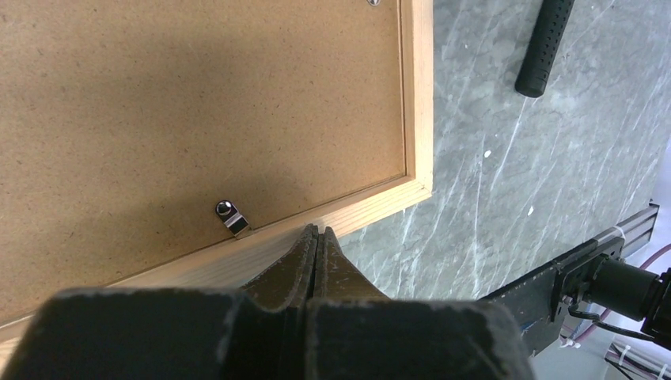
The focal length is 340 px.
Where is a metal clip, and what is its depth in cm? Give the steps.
Pixel: (227, 211)
Edges: (219, 202), (243, 231)
Span in the image = √((243 − 219)² + (231 − 202)²) = 38 px
Real span ≈ 1.6 cm
Distance from the camera = focal length × real span / span in the image = 340 × 1.6 / 38 = 14.3 cm
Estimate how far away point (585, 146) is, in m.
0.356
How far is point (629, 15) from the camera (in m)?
0.337
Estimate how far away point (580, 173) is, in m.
0.366
